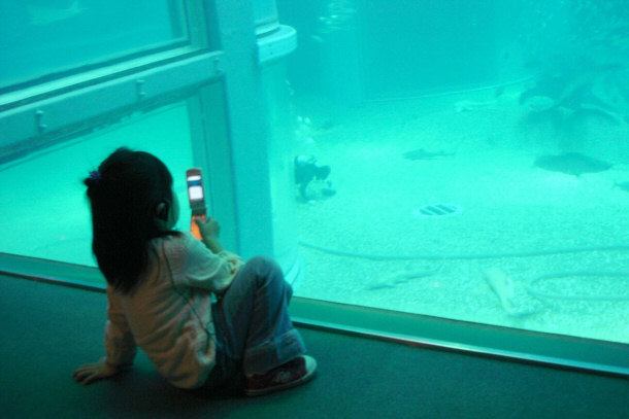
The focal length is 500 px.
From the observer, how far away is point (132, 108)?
9.59ft

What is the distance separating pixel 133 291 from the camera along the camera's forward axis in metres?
1.20

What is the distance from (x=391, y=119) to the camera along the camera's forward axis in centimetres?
1659

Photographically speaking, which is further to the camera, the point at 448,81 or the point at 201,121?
the point at 448,81

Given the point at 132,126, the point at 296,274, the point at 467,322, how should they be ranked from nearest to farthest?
the point at 467,322, the point at 132,126, the point at 296,274

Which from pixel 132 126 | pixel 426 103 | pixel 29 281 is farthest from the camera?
pixel 426 103

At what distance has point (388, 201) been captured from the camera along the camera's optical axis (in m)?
9.80

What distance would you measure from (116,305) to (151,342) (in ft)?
0.51

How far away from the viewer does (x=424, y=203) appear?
9391 mm

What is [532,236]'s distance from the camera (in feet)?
24.1

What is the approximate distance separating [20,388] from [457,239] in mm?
6654

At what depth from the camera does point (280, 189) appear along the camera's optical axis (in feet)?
16.9

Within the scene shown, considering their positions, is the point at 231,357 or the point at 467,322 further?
the point at 467,322

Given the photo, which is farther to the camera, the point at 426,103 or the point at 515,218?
the point at 426,103

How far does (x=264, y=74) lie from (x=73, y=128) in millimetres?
2328

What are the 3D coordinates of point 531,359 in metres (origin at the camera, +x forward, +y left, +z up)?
(1.44, -0.63, -0.43)

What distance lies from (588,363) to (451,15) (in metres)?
24.1

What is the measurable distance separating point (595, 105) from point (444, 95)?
8.94 metres

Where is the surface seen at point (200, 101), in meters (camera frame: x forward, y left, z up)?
(3.58, 0.82, 0.78)

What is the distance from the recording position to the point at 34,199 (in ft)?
11.1

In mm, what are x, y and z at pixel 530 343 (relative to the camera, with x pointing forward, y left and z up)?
(1544, -668, -415)

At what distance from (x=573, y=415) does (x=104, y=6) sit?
3.38 meters

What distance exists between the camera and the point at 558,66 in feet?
40.5
